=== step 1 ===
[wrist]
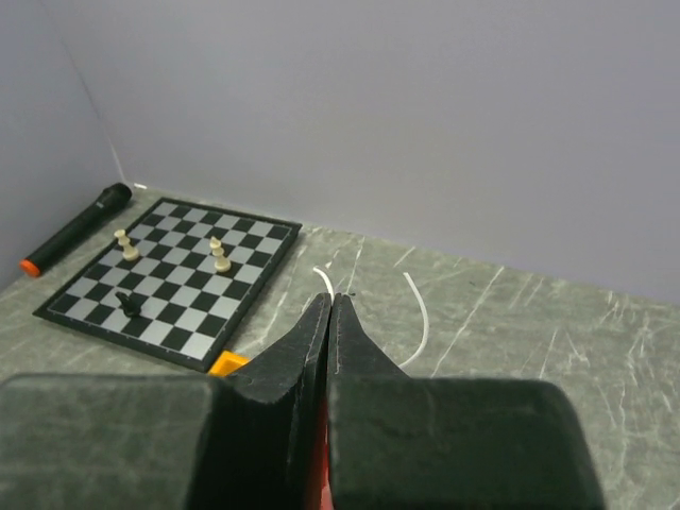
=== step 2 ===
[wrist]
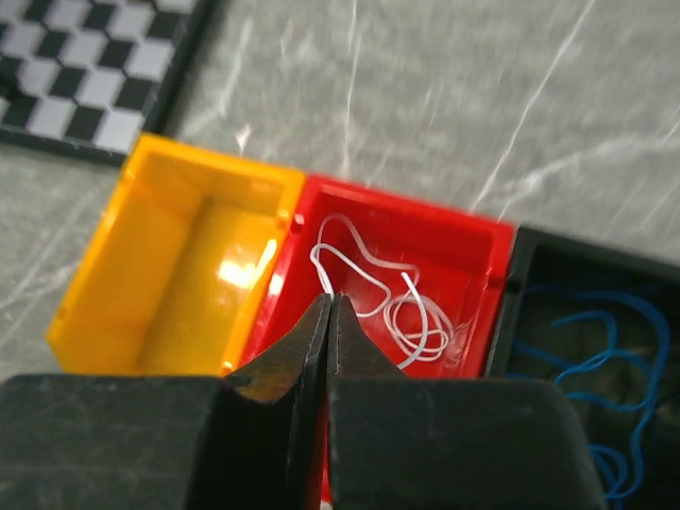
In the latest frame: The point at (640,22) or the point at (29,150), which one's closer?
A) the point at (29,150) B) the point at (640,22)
B)
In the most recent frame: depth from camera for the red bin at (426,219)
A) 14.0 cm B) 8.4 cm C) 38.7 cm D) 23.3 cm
D)
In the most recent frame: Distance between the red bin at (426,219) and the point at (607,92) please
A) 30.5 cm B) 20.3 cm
B)
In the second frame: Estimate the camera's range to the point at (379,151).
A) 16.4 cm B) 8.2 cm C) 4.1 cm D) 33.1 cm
D)
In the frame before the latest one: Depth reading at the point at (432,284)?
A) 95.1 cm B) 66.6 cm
B)
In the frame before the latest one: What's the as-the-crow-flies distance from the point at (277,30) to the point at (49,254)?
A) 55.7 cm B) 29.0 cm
A)
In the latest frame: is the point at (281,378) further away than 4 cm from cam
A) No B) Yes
B)
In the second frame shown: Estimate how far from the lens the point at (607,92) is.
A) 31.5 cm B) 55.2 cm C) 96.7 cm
A)
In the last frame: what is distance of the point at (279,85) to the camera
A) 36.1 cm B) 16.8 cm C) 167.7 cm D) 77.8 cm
A)
